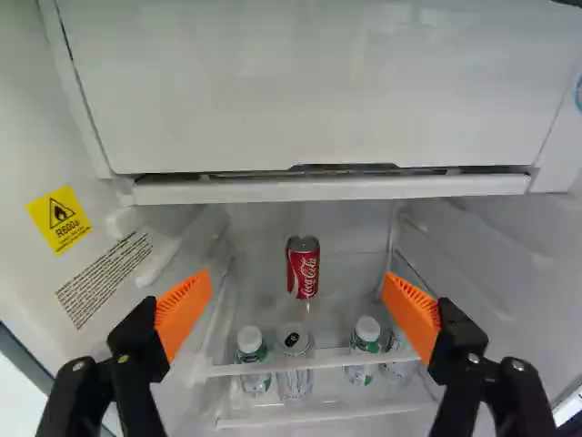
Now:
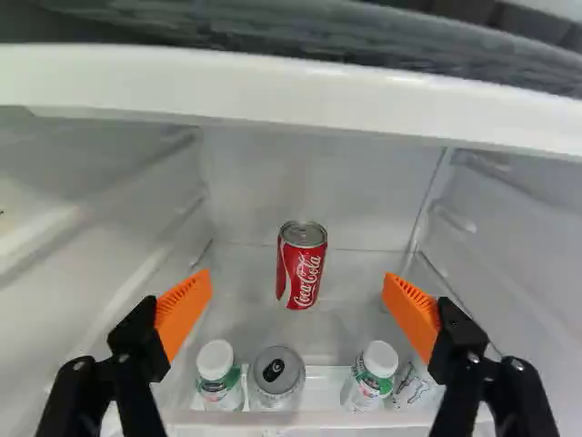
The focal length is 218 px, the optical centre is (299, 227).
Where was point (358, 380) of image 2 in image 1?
[354, 347]
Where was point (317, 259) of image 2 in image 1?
[314, 260]
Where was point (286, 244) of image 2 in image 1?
[292, 252]
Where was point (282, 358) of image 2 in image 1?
[296, 331]
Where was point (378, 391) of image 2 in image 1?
[368, 352]
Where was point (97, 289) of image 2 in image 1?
hidden
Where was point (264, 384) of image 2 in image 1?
[285, 348]
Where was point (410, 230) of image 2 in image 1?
[386, 235]
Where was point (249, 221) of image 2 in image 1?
[261, 239]
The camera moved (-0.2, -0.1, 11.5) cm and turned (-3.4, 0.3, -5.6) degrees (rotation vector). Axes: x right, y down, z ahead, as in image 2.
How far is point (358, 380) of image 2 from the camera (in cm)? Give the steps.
Same point in image 1: (354, 347)
Lens distortion: small
Corrected for the turn = (354, 347) rotated by (3.4, -0.3, 5.6) degrees = (340, 335)
Disparity in y = 335 - 380 = -45 px
Pixels from centre = 335 - 227 = 108 px
Depth = (focal length × move down - pixels from centre × move ahead) / disparity = (218 × (-0.1) - 108 × 11.5) / (-45) = (-21.8 - 1242) / (-45) = -1263.8 / (-45) = 28.1 cm
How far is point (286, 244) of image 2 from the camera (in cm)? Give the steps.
Same point in image 1: (292, 252)
Lens distortion: small
Corrected for the turn = (292, 252) rotated by (3.4, -0.3, 5.6) degrees = (289, 238)
Disparity in y = 238 - 244 = -6 px, too small to triangulate
Estimated depth ≈ 25.8 cm
